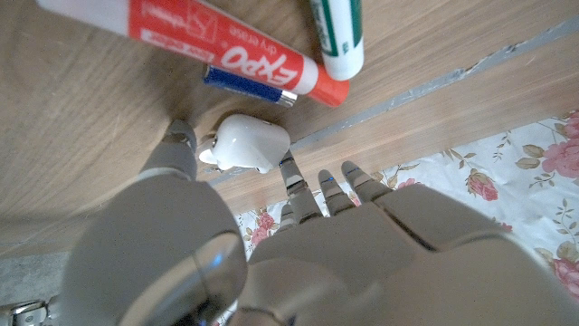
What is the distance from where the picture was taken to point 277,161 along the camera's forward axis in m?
0.16

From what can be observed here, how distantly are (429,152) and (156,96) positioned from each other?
0.40 metres

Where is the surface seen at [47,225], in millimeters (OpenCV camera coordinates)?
(-334, 74, 282)

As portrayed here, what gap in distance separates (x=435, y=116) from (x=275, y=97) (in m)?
0.19

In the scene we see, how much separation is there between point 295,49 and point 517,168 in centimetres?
42.0

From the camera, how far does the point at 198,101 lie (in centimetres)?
11.8

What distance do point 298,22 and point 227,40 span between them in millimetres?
33

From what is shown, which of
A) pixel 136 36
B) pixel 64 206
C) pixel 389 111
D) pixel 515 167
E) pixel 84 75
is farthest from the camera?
pixel 515 167

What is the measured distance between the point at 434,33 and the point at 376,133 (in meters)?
0.12

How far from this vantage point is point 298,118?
0.16 m

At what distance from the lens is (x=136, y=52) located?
8.4cm

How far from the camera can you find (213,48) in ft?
0.23

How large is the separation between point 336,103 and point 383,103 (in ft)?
0.23

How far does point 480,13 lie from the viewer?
0.10 meters

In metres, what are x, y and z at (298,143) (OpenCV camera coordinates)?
(0.013, -0.022, 0.200)

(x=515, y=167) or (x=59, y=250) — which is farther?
(x=59, y=250)

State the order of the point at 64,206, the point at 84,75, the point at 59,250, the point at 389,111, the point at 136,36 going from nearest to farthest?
the point at 136,36
the point at 84,75
the point at 389,111
the point at 64,206
the point at 59,250

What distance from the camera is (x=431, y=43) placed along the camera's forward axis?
0.369 ft

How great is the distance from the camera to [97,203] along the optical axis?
24.3 centimetres

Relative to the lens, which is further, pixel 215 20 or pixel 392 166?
pixel 392 166

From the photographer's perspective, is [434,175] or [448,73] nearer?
[448,73]

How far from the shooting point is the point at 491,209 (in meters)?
0.32

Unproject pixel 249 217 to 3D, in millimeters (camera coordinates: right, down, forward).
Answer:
(-104, 133, 582)
